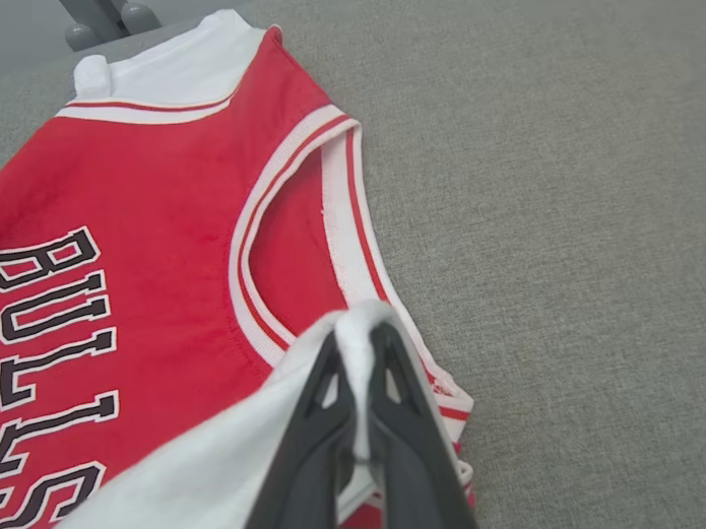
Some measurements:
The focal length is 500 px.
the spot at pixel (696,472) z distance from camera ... 0.171 metres
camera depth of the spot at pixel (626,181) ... 0.230 metres
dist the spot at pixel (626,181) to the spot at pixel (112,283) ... 0.246 metres
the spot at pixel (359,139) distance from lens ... 0.255 metres
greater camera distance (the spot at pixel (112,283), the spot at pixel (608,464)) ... The spot at pixel (112,283)
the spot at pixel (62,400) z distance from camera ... 0.216 metres
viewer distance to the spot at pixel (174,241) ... 0.246 metres
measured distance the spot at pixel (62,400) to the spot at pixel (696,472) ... 0.255 metres
